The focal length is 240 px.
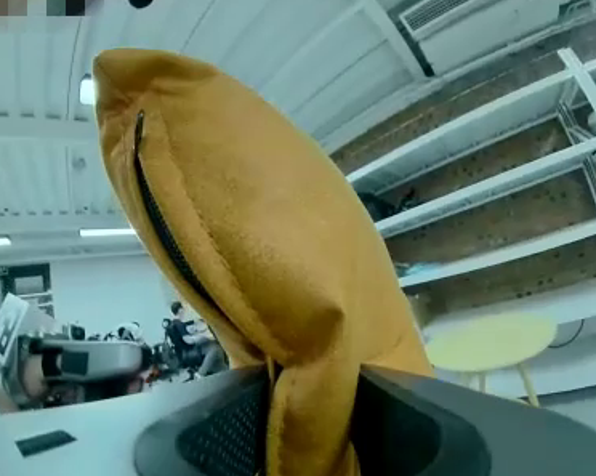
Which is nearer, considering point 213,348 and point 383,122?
point 383,122

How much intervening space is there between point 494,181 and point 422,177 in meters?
0.99

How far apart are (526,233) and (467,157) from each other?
828 mm

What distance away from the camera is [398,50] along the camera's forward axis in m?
1.71

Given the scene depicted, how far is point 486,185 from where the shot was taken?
1216 millimetres

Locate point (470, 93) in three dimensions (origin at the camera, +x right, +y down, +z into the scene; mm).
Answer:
(1569, -1371, 1768)

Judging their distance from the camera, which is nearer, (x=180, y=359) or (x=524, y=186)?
(x=524, y=186)

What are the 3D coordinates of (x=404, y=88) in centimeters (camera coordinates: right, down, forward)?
(102.4, -148.6, 206.5)

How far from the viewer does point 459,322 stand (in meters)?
1.64

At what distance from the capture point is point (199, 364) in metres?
3.69

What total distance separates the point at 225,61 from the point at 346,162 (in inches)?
65.62

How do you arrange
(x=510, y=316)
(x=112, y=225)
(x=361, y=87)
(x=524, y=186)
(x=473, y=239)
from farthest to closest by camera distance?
(x=112, y=225) > (x=361, y=87) > (x=473, y=239) > (x=524, y=186) > (x=510, y=316)

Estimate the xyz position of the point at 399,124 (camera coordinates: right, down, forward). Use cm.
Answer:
(104.4, -120.3, 229.0)

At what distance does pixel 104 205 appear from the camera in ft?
10.71

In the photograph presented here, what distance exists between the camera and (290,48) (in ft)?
5.72

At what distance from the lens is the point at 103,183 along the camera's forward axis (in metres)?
2.76

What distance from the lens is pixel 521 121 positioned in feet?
4.49

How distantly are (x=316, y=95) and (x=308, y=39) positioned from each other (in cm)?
70.6

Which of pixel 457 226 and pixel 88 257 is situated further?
pixel 88 257

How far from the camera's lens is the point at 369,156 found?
2568mm

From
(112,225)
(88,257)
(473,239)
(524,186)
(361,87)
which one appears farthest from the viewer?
(88,257)

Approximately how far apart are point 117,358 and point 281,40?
2233 millimetres

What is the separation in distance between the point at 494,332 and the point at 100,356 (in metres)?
1.39
